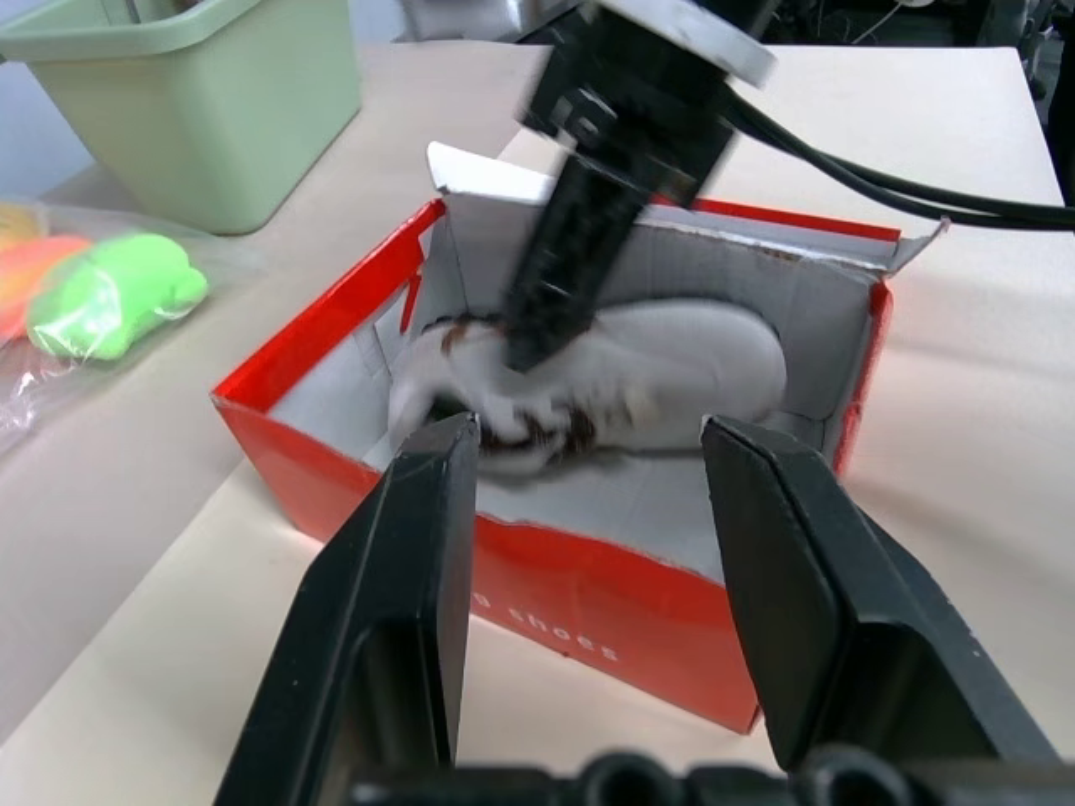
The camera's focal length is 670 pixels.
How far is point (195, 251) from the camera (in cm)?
46.0
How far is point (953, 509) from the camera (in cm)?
24.4
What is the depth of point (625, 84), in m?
0.17
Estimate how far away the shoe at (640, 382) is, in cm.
26.3
